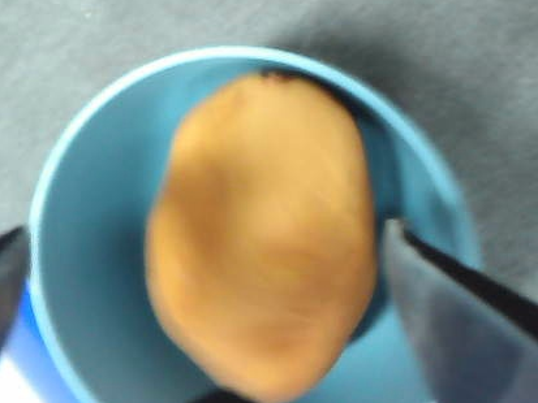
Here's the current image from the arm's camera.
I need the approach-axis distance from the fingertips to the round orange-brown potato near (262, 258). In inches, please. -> 0.7 in
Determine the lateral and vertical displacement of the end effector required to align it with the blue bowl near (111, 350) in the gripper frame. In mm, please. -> 33 mm to the left, 61 mm down
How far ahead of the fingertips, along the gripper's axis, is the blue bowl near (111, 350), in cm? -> 3.2 cm
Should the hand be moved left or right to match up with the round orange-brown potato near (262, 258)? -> right
